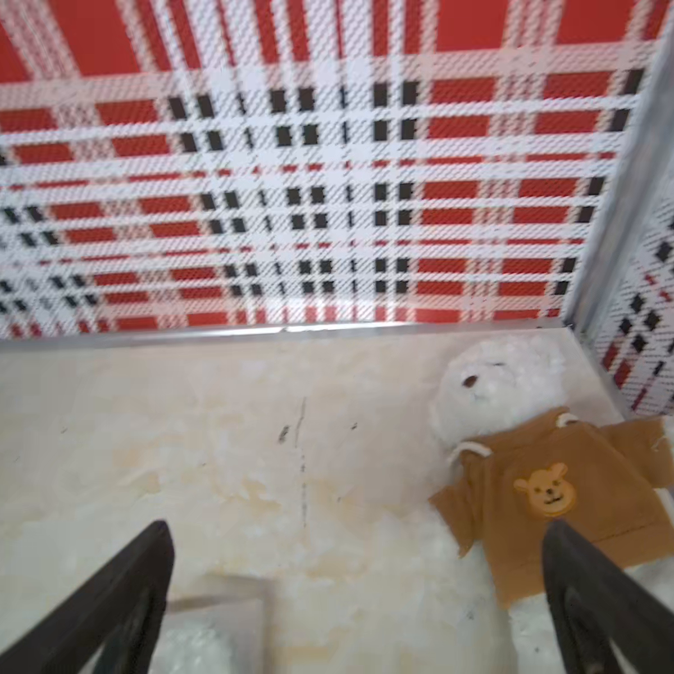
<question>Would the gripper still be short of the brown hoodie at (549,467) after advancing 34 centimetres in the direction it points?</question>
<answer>nope</answer>
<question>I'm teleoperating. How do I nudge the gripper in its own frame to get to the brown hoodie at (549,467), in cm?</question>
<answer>15.0 right, 12.4 down and 15.1 forward</answer>
